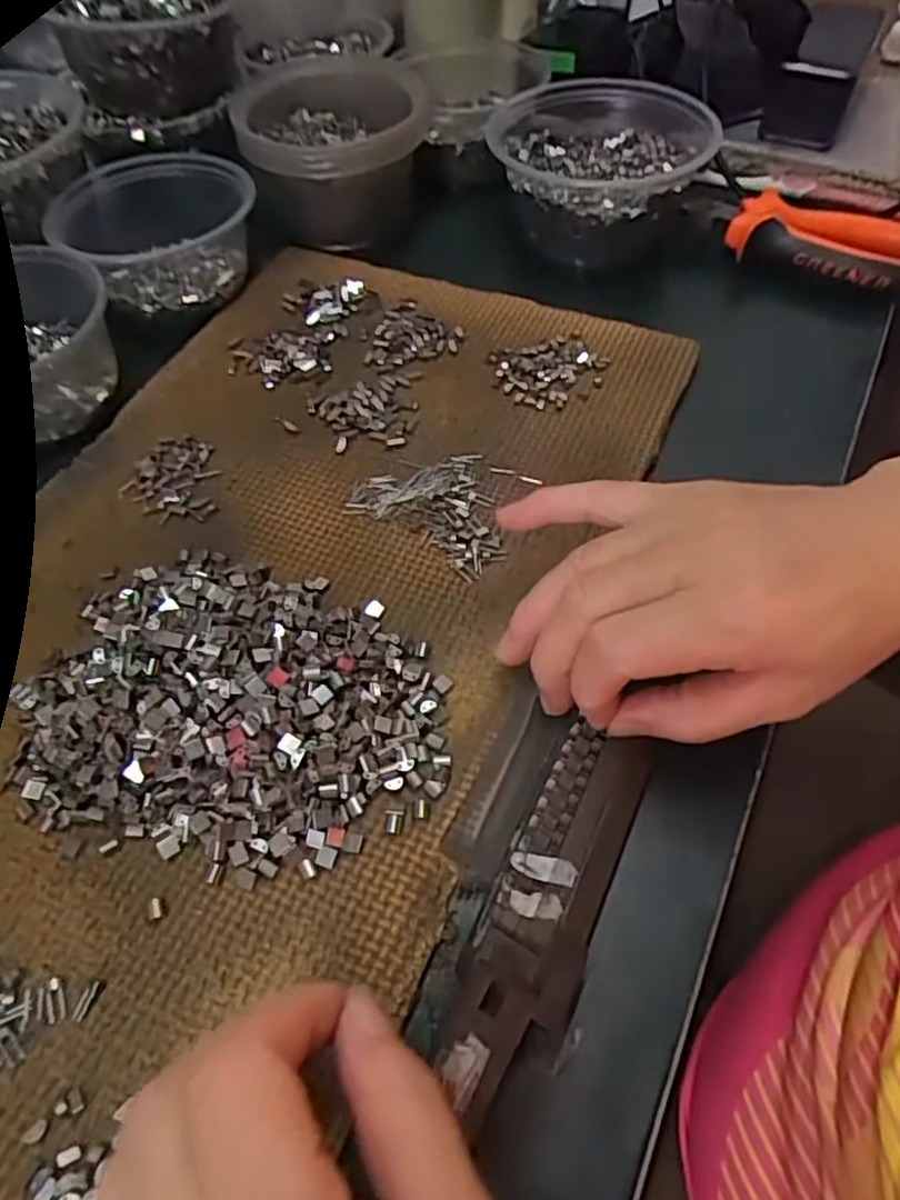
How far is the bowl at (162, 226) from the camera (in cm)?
43.9
